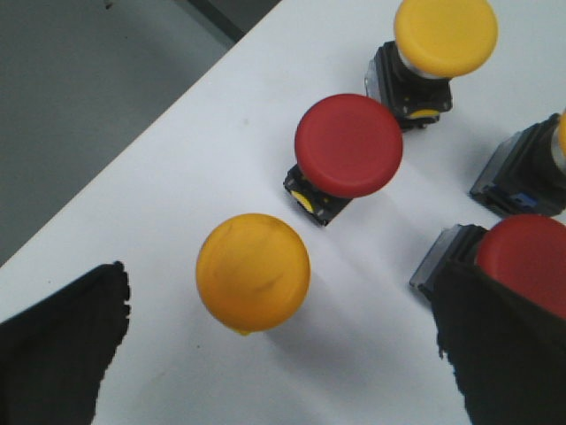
**Question:** Is the gap between the fingertips and the yellow button at [447, 37] smaller than 9.9 in?
**Answer:** Yes.

**Question:** Checking alignment with the red button at [348, 139]: does the arm go left or right?
**Answer:** Right.

**Question:** how far is the red button at [348, 139] in front of gripper along the direction its pointing
**Answer:** 2.0 in.

